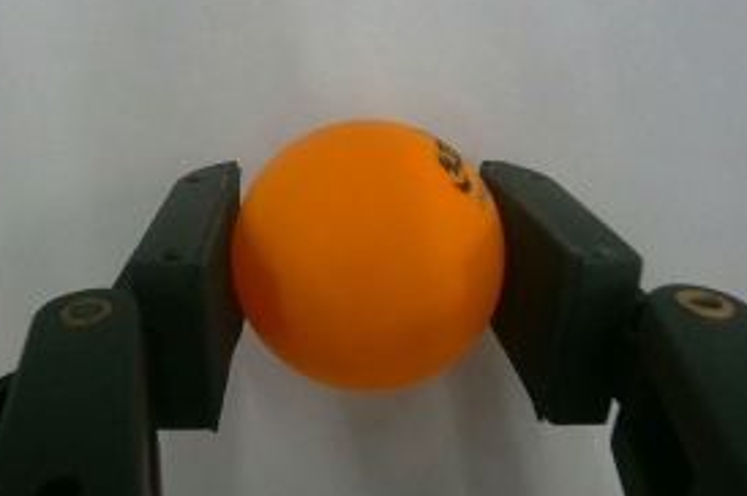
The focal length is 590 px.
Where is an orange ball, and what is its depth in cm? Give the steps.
Location: (369, 233)
Endpoints: (368, 121), (368, 388)
Apparent span = 388 - 121 = 267 px
Actual span ≈ 3.8 cm
Depth = focal length · actual span / apparent span = 590 · 3.8 / 267 = 8.4 cm
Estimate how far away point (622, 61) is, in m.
0.11
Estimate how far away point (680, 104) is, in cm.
10.8
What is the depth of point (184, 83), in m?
0.12
